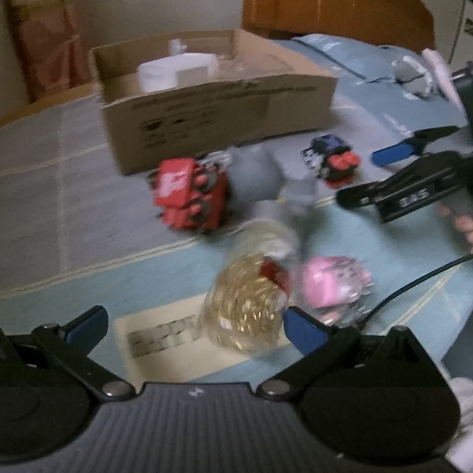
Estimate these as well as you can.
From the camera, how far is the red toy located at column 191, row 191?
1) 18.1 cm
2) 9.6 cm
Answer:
1
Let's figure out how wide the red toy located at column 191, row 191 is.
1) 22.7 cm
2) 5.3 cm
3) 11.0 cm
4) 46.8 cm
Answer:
2
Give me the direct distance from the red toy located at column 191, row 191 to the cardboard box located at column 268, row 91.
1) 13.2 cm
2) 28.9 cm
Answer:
1
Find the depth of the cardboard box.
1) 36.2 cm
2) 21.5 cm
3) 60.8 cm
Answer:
2
